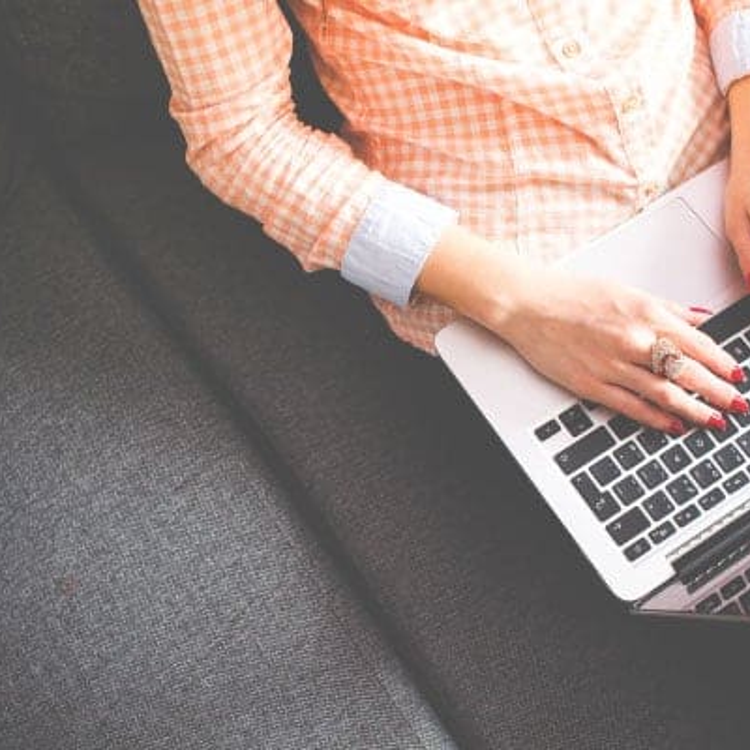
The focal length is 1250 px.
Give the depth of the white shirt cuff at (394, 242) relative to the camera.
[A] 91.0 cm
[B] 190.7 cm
A
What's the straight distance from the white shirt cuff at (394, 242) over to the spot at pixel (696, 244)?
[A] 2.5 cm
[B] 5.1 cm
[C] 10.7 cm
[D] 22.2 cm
D
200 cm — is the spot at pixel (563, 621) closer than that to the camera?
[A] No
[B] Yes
B
